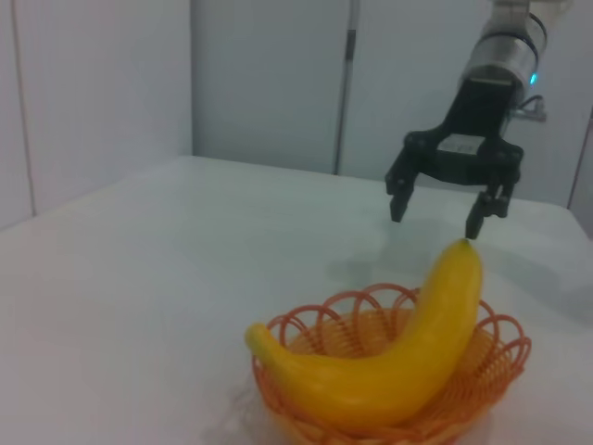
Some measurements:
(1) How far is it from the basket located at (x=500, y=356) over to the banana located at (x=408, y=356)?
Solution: roughly 2.9 inches
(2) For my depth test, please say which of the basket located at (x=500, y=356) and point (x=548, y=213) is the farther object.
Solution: point (x=548, y=213)
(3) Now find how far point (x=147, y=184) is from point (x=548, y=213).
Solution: roughly 20.8 inches
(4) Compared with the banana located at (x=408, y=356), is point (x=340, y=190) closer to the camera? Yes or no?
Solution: no
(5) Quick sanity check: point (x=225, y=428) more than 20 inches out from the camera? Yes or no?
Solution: no
